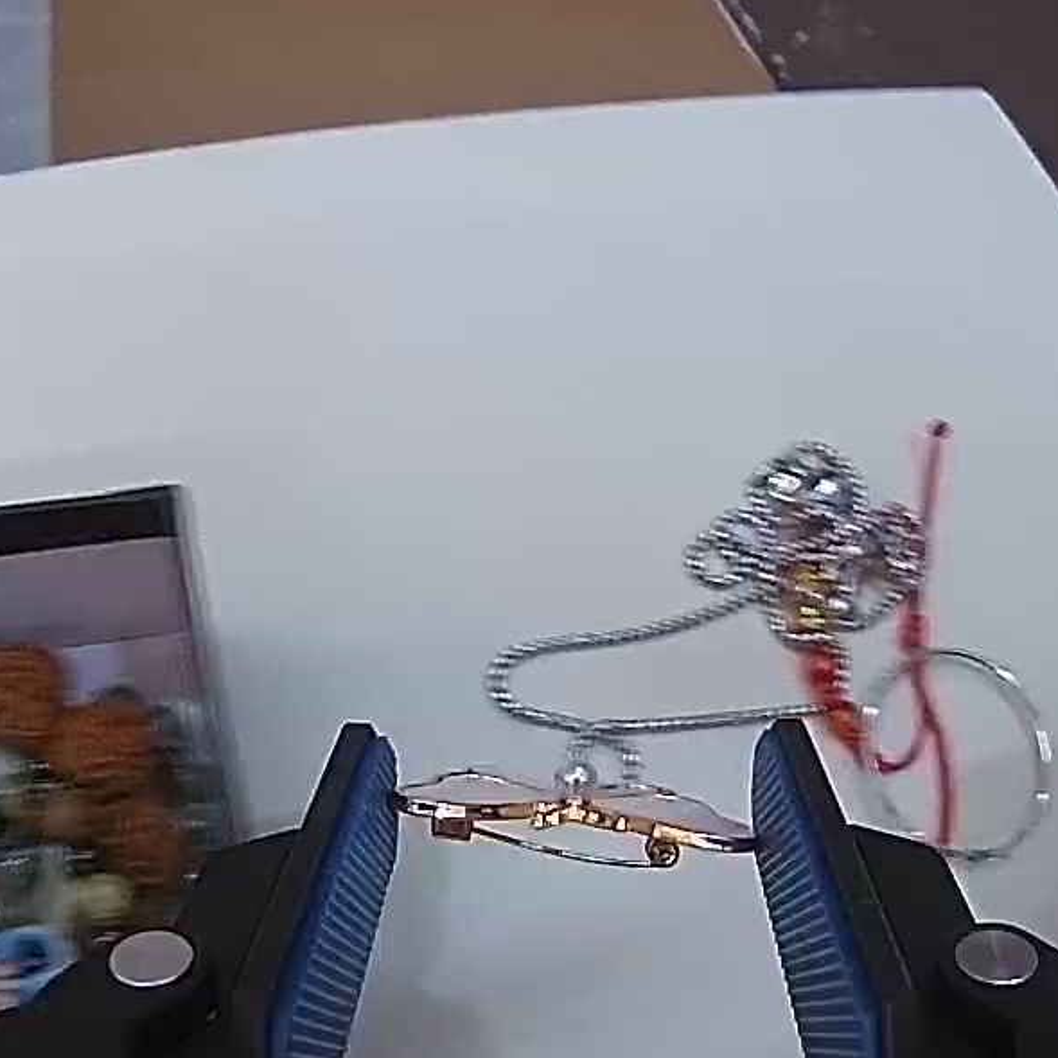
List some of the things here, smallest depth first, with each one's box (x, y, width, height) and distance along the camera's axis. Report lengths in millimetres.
1. red string bracelet: [799, 419, 158, 431], 244 mm
2. silver chain necklace: [483, 442, 442, 339], 254 mm

